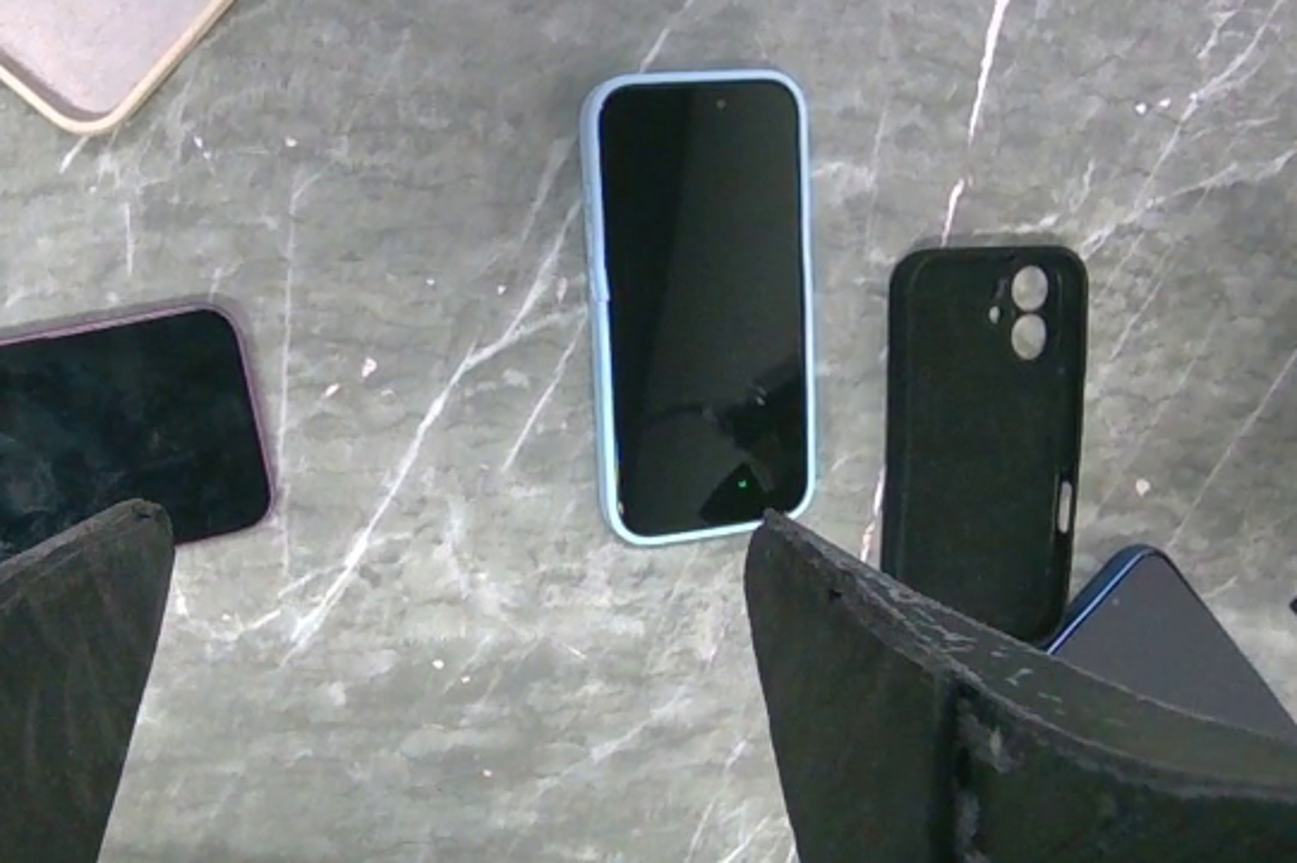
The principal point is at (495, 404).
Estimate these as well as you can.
- x, y, z in millimetres of the phone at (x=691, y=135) relative to the camera (x right, y down, z forward)?
= (62, -85, 328)
